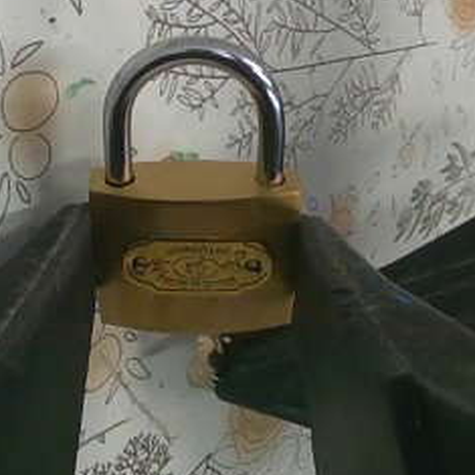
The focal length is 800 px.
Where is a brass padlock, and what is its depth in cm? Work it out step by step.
Pixel: (193, 235)
Edges: (89, 185), (300, 185)
Size in the image = 300 - 89 = 211 px
Physical size ≈ 3.6 cm
Distance = focal length · physical size / size in the image = 800 · 3.6 / 211 = 13.6 cm
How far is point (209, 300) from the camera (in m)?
0.14
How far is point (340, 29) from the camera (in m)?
0.22
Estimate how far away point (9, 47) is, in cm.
13.4
